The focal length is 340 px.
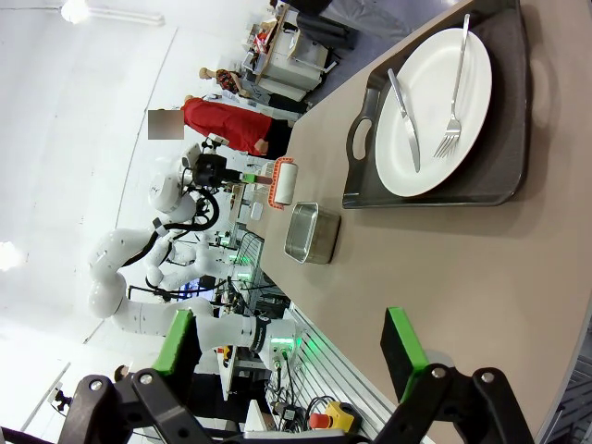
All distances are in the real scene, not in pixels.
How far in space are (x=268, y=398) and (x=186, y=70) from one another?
4.729m

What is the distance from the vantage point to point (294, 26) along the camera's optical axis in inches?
149.64

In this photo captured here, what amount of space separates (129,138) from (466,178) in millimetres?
4999

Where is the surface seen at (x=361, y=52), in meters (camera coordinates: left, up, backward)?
(-0.661, 1.810, -3.082)

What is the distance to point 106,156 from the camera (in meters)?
4.332

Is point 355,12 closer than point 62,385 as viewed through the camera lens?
Yes

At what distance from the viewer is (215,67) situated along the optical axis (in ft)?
15.182

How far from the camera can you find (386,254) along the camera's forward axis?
490 millimetres

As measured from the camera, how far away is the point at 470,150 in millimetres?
355

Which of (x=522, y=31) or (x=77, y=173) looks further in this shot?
(x=77, y=173)

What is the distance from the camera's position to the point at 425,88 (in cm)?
45.1

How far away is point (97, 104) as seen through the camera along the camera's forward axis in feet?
13.534

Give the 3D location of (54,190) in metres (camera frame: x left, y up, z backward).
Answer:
(3.643, 0.582, -4.105)

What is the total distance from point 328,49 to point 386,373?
14.048 ft

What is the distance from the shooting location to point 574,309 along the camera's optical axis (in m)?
0.196

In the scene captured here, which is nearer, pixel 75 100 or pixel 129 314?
pixel 129 314

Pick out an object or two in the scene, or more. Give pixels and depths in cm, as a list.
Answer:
- tray [508,126]: 30.0 cm
- plate [430,119]: 43.0 cm

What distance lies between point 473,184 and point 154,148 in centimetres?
492.3
